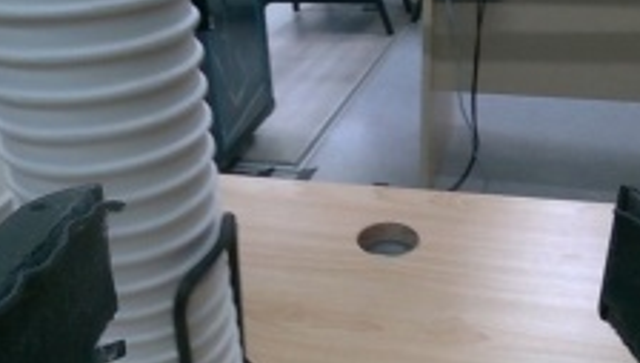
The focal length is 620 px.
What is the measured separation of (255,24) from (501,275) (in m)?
1.817

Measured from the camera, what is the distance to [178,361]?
0.279m

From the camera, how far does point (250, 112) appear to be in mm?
2140

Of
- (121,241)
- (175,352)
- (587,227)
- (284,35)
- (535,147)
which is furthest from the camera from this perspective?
(284,35)

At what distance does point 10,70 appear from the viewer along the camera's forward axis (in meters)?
0.213

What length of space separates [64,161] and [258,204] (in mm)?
342

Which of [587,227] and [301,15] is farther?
[301,15]

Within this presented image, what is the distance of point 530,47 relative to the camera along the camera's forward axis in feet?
5.166

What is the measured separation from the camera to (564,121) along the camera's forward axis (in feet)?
7.514

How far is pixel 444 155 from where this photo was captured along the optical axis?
1.980 metres

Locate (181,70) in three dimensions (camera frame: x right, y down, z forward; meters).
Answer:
(-0.052, -0.041, 0.230)

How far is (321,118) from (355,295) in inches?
80.46

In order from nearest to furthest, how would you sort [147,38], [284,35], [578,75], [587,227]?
[147,38] → [587,227] → [578,75] → [284,35]

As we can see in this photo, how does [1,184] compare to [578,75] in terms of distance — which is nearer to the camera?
[1,184]

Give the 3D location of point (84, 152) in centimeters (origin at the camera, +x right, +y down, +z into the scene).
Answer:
(-8.5, -1.0, 22.2)

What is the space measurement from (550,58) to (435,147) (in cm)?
43.5

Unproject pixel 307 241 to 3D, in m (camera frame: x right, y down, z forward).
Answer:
(-0.011, 0.048, 0.503)

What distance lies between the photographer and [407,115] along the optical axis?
242.1 cm

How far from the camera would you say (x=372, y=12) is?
3.895 m

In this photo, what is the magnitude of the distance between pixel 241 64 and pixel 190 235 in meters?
1.829

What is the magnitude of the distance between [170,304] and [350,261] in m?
0.227

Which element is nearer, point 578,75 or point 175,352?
point 175,352

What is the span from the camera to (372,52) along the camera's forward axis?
124.86 inches
